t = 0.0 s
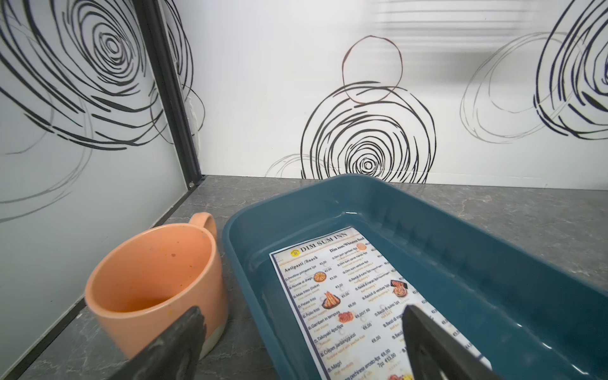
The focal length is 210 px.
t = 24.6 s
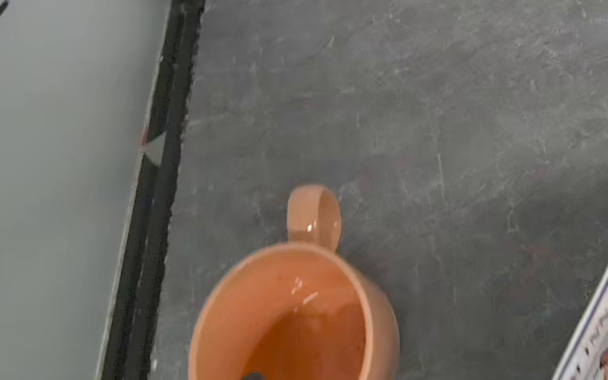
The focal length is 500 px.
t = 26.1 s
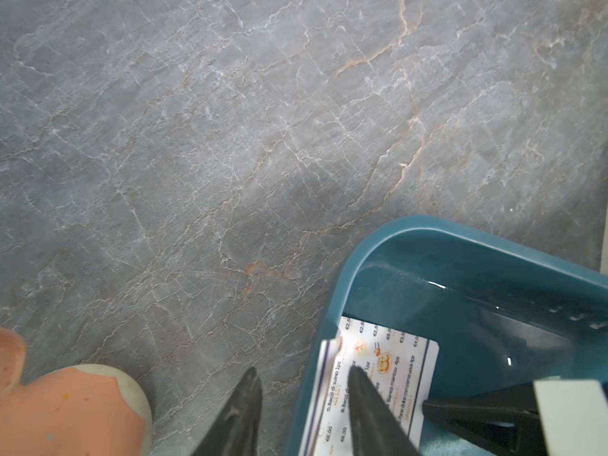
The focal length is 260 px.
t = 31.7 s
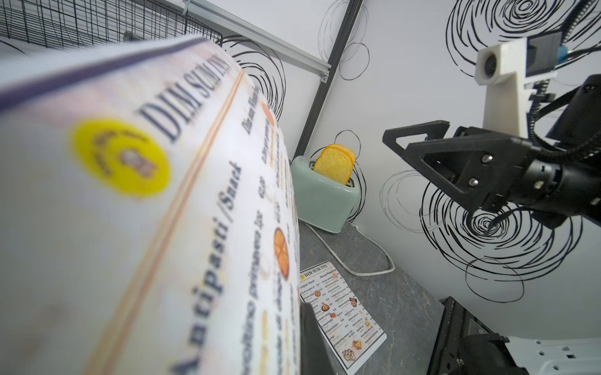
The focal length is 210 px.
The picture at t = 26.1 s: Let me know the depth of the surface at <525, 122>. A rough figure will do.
237 mm.
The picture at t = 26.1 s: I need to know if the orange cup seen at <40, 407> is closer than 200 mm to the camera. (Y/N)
Y
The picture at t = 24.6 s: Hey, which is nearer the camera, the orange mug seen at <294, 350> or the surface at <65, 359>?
The orange mug seen at <294, 350>.
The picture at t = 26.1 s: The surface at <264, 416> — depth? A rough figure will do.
186 mm from the camera.
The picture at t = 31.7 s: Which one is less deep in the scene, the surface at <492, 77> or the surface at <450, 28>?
The surface at <492, 77>, I think.
